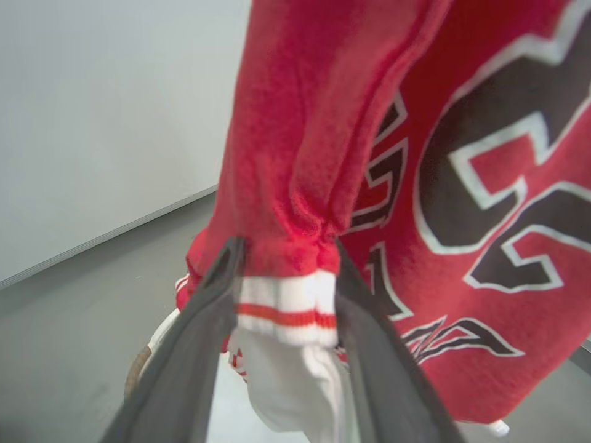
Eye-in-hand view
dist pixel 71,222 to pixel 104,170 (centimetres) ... 11
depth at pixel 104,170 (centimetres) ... 47
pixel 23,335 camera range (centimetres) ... 47
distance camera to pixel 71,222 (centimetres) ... 48
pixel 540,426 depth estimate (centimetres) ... 52
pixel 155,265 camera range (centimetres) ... 61
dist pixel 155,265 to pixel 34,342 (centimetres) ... 23
